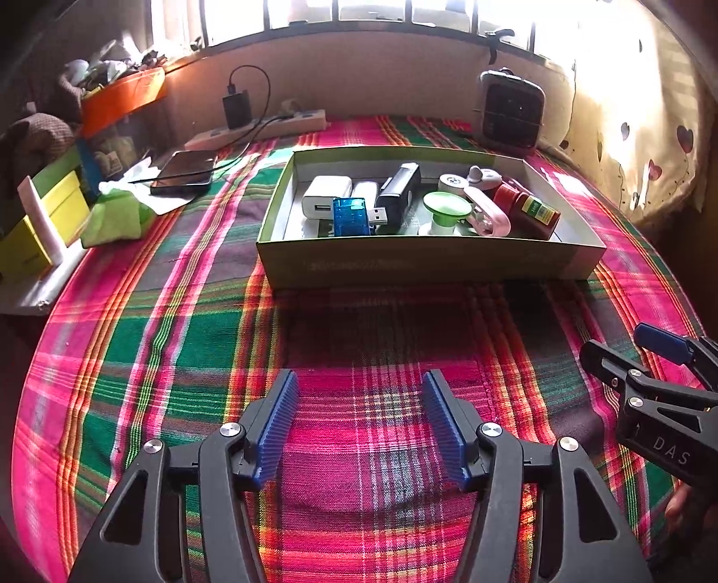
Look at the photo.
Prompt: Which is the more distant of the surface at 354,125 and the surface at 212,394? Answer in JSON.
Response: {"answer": "surface at 354,125"}

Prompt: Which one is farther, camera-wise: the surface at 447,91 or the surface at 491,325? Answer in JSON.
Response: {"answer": "surface at 447,91"}

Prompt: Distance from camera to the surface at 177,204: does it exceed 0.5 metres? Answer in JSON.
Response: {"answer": false}

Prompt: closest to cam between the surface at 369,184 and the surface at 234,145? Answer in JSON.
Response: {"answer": "surface at 369,184"}

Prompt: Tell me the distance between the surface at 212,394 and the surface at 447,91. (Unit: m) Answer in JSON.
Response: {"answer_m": 0.627}

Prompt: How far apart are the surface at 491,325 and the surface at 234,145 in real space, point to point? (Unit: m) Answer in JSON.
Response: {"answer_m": 0.455}

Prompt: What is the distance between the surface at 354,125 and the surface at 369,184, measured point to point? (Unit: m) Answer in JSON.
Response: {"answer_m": 0.275}

